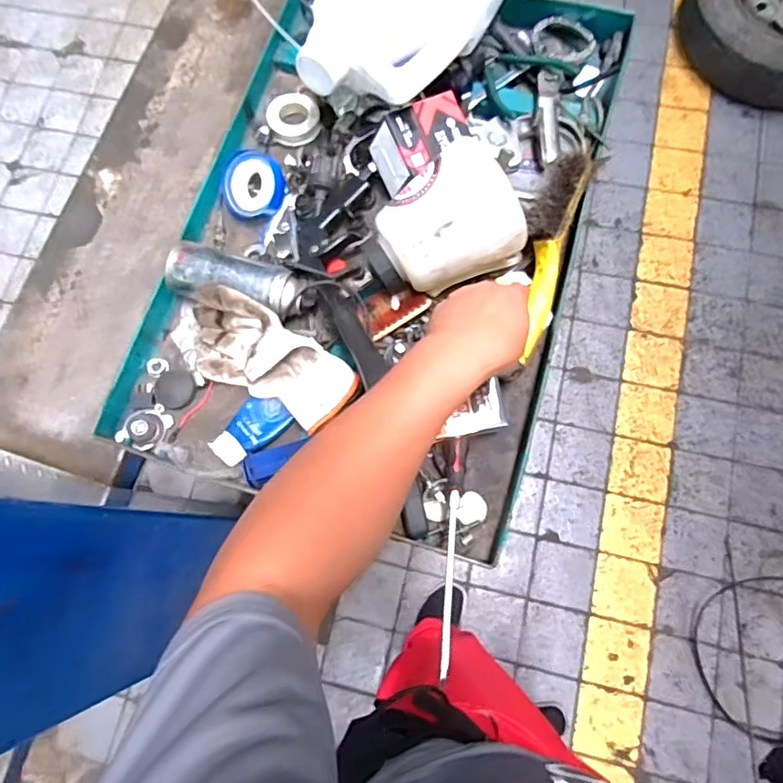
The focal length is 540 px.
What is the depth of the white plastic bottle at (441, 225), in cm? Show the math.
Endpoints: (390, 262), (510, 184)
True size ~ 14.3 cm
Apparent size = sqrt((510 - 390)**2 + (262 - 184)**2) = 143 px
Depth = focal length * true size / apparent size = 540 * 14.3 / 143 = 54.0 cm
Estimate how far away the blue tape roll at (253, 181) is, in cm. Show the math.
Endpoints: (253, 150), (253, 220)
True size ~ 8.4 cm
Apparent size = 220 - 150 = 70 px
Depth = focal length * true size / apparent size = 540 * 8.4 / 70 = 64.8 cm
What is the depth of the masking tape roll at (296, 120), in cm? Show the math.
Endpoints: (265, 119), (320, 119)
True size ~ 7.0 cm
Apparent size = 320 - 265 = 55 px
Depth = focal length * true size / apparent size = 540 * 7.0 / 55 = 68.7 cm
